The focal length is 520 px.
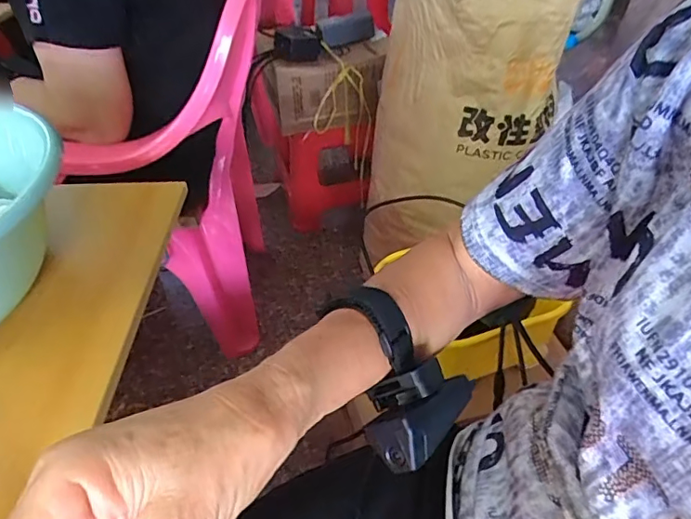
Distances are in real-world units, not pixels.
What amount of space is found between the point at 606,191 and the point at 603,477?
0.140m

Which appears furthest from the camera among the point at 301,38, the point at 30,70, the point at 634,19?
the point at 301,38

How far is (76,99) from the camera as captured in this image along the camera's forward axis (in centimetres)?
62.2

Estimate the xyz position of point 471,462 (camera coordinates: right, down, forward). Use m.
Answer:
(0.090, 0.146, 0.370)

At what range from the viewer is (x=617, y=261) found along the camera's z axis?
0.274m

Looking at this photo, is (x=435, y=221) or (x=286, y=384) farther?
(x=435, y=221)

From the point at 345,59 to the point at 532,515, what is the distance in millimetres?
998

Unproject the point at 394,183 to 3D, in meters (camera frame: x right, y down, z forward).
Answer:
(0.088, -0.136, 0.926)

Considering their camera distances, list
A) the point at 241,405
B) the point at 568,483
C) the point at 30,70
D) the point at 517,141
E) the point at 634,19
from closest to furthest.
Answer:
the point at 241,405, the point at 568,483, the point at 30,70, the point at 517,141, the point at 634,19

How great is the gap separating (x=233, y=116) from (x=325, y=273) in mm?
507

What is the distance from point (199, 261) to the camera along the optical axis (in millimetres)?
882

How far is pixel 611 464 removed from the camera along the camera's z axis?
0.795 ft

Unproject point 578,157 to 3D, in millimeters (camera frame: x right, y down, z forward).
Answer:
(121, -53, 268)

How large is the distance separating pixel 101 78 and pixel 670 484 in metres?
0.651

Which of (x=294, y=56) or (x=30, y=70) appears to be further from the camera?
(x=294, y=56)

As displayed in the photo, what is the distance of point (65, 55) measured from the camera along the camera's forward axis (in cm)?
56.9

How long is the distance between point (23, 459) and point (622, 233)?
1.165 ft

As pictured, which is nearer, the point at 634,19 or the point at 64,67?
the point at 64,67

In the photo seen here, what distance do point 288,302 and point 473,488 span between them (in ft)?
2.694

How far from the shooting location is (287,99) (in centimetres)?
107.8

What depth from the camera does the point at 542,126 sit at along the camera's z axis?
2.803ft

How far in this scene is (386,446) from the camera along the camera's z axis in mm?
277

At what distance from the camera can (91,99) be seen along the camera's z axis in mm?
627
